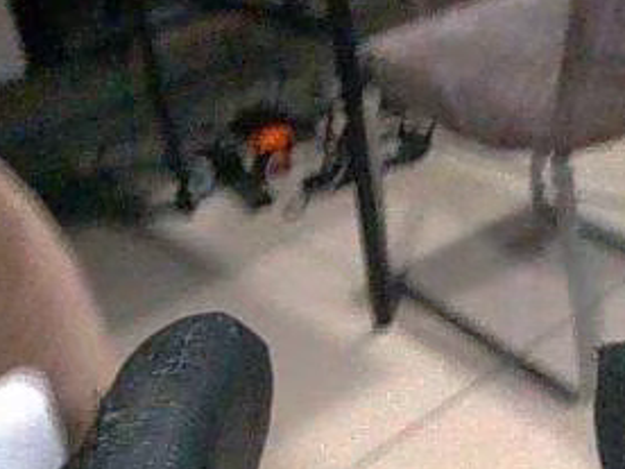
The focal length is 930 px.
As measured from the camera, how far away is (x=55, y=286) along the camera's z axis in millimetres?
479

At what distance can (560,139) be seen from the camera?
1.034 m

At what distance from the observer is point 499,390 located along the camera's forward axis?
1247mm

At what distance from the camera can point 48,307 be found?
46.6cm

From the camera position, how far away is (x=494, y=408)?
1.219 m

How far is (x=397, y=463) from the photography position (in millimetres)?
1160

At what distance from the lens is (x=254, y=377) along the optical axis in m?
0.095

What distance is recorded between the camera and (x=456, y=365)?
4.266 ft
